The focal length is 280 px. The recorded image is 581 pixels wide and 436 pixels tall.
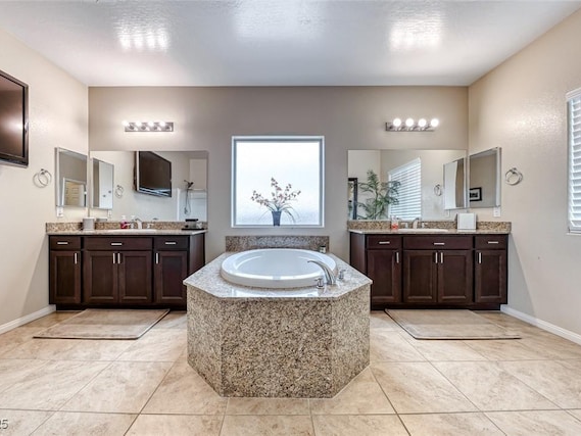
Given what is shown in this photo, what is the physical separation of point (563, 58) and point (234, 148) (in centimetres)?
325

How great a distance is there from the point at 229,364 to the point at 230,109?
2930mm

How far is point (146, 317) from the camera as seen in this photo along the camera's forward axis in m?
2.81

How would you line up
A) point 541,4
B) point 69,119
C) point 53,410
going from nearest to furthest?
point 53,410 → point 541,4 → point 69,119

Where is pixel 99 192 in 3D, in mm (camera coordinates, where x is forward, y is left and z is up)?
(3470, 2431, 324)

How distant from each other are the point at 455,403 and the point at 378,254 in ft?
5.36

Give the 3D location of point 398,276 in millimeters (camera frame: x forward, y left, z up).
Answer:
(3122, -1163, -630)

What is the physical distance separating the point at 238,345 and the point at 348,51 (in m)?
2.78

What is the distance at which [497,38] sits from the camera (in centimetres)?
268

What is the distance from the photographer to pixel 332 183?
3.59m

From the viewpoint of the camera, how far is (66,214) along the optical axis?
123 inches

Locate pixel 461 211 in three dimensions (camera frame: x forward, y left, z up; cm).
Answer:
(371, -216, 8)

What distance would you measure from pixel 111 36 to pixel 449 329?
4.04 meters

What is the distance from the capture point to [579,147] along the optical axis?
2415 millimetres

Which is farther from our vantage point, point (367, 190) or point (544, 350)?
point (367, 190)

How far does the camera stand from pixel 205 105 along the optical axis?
3495mm

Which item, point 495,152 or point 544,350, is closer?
point 544,350

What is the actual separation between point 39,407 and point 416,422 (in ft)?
6.59

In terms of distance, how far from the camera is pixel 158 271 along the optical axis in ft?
9.75

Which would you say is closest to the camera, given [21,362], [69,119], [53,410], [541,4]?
[53,410]

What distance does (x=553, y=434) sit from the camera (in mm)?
1425

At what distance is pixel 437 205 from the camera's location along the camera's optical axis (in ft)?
12.1

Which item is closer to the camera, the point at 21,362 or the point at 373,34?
the point at 21,362
